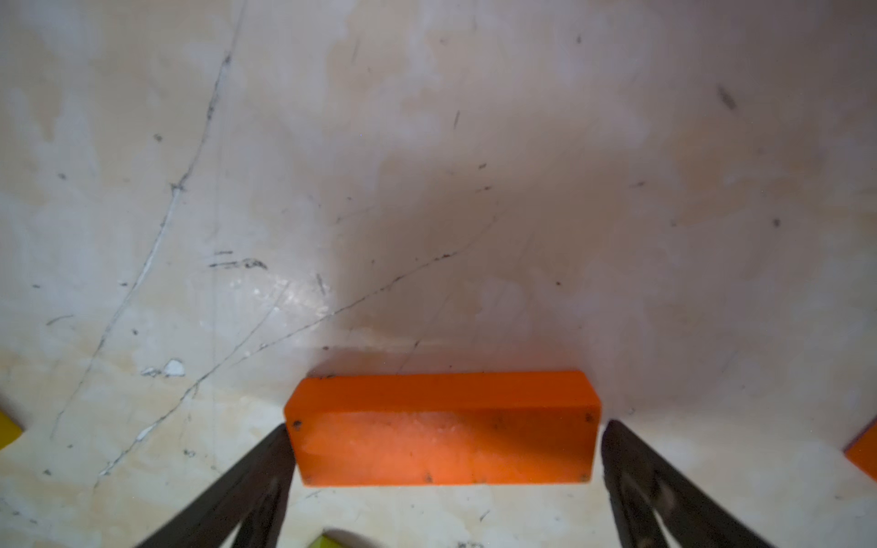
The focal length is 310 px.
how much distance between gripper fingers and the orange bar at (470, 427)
0.6 in

